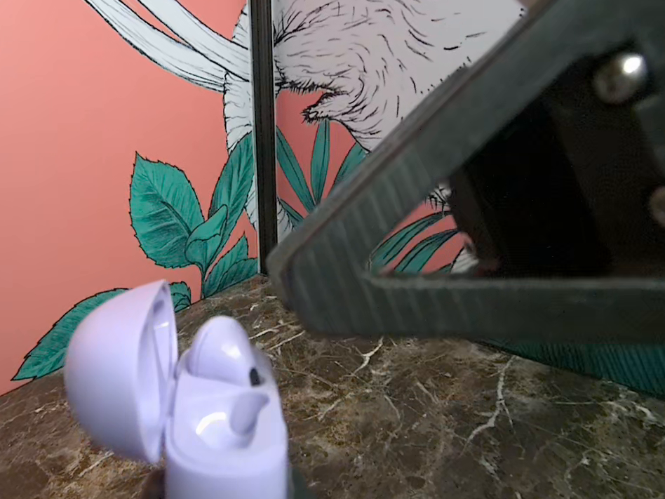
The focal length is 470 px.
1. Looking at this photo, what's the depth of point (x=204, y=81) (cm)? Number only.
84.3
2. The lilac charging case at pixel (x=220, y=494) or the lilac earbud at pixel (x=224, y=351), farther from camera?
lilac earbud
